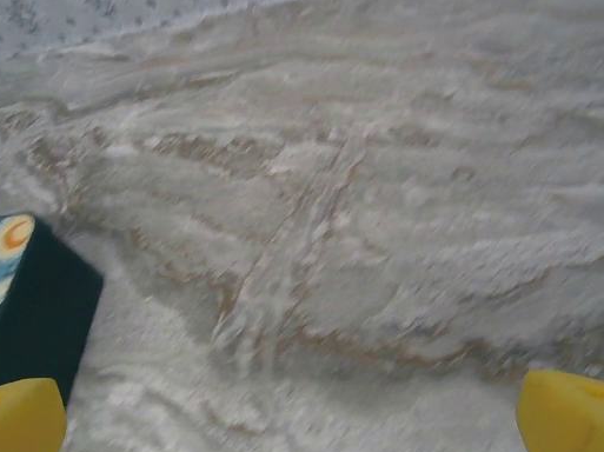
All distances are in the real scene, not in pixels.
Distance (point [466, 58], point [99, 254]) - 33.2 cm
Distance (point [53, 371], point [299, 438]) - 15.7 cm
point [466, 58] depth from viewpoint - 37.5 cm
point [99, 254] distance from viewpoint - 35.1 cm
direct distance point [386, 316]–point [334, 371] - 4.4 cm
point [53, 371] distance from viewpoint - 27.7 cm
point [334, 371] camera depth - 25.9 cm
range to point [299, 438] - 24.3 cm
